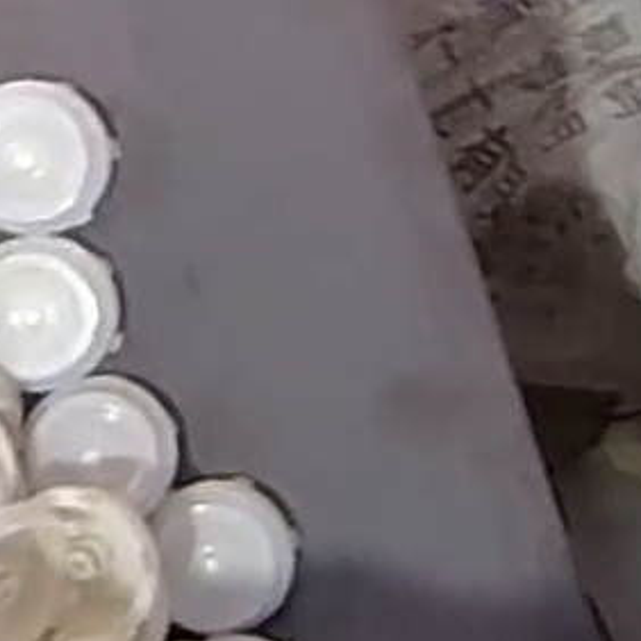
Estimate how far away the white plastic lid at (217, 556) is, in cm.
58.0
